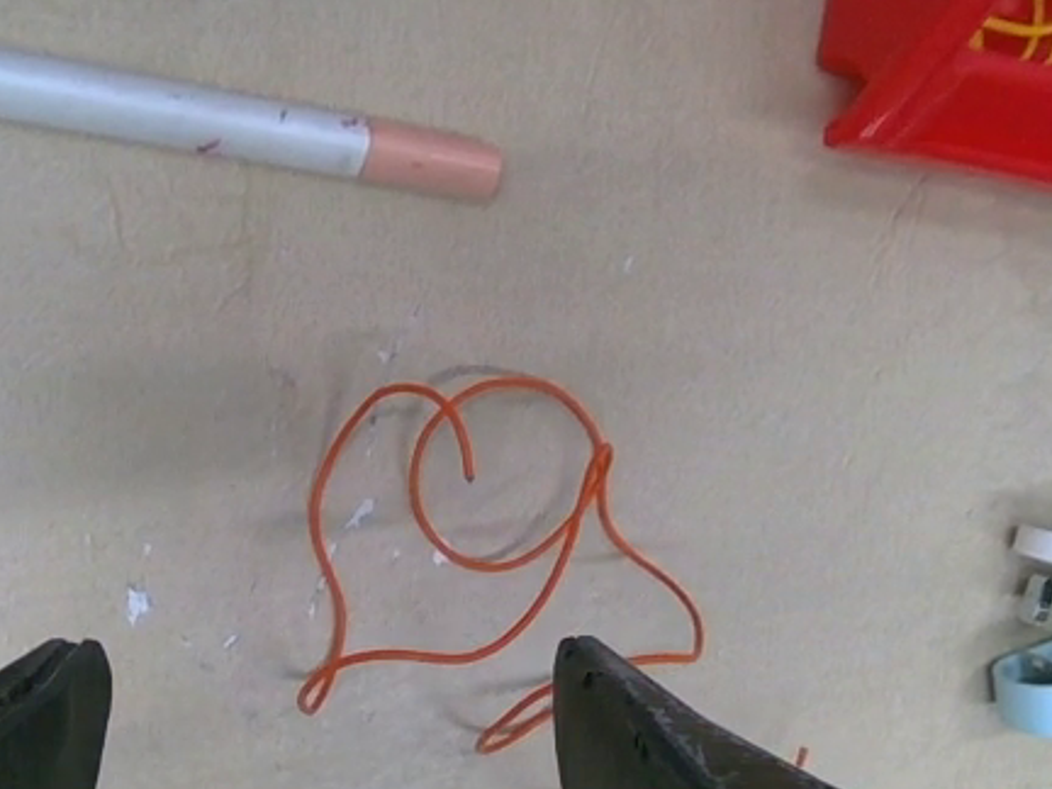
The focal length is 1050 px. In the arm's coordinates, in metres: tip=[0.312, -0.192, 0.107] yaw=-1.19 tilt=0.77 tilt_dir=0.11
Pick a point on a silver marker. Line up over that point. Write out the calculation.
Silver marker: at (196, 118)
Going straight down, the gripper lands at: (240, 554)
Error right in the image ~ -0.011 m
Error up in the image ~ 0.092 m
Image right, in the arm's axes = (cos(yaw), sin(yaw)) = (cos(-1.19), sin(-1.19)) = (0.372, -0.928)
Image up, in the arm's axes = (-sin(yaw), cos(yaw)) = (0.928, 0.372)
Move = error right * image right + error up * image up = -0.011 * (0.372, -0.928) + 0.092 * (0.928, 0.372) = (0.081, 0.044) m
New position = tip + move = (0.312, -0.192) + (0.081, 0.044) = (0.393, -0.148) m
Distance to move = sqrt(0.081**2 + 0.044**2) = 0.092 m
Lined up before the move (within 0.02 m)? 0.092 >= 0.02, so no
